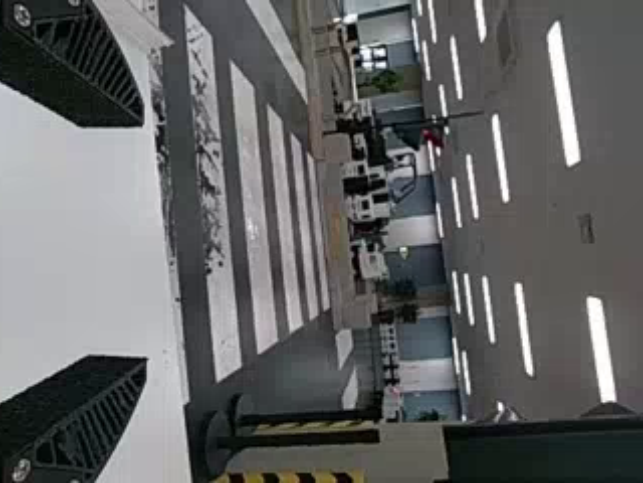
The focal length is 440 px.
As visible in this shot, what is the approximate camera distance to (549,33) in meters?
3.99

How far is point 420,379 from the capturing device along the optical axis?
47.595ft

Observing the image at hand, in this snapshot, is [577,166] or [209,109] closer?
[209,109]

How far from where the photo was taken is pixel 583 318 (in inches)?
160.19

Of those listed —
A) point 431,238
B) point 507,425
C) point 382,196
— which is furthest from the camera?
point 431,238

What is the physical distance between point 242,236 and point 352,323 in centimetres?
396.5

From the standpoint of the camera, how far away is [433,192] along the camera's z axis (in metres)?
14.13

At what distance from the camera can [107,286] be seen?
19.70 inches

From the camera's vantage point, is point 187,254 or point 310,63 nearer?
point 187,254

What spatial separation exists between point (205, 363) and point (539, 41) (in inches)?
170.28

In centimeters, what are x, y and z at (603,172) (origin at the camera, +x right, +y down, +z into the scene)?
(214.9, -52.9, 338.0)

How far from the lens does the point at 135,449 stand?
0.51 m

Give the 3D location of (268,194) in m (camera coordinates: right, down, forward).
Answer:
(-0.486, -0.428, 3.945)

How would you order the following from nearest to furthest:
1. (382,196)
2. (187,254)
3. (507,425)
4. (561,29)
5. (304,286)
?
(507,425) < (187,254) < (561,29) < (304,286) < (382,196)

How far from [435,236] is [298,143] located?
31.372ft

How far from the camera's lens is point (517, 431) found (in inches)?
57.49

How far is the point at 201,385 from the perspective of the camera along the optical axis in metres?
2.28

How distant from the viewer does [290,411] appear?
384.8cm

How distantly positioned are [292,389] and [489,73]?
5117mm

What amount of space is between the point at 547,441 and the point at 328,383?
452.0cm

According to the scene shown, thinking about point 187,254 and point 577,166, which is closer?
point 187,254

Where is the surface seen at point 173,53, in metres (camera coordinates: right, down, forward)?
(-0.828, -1.052, 2.398)

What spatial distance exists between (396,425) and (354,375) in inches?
228.23
